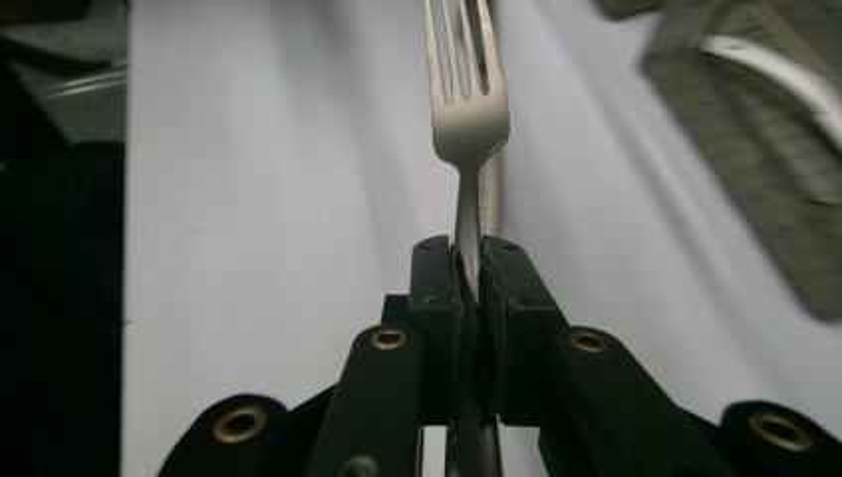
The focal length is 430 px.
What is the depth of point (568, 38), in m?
0.234
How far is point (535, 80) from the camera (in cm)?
22.2
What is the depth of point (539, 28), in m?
0.238
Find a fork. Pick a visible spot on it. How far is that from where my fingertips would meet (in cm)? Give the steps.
Where the fingertips would meet: at (454, 263), depth ≈ 11.2 cm
Fork: at (469, 110), depth ≈ 11.7 cm
Ahead = object depth - fingertip depth = 11.7 - 11.2 = 0.5 cm
Right of the fingertips ≈ 0.4 cm
Down from the fingertips ≈ -4.1 cm
Distance = √(ahead² + right² + down²) = √(0.5² + 0.4² + (-4.1)²) = 4.1 cm
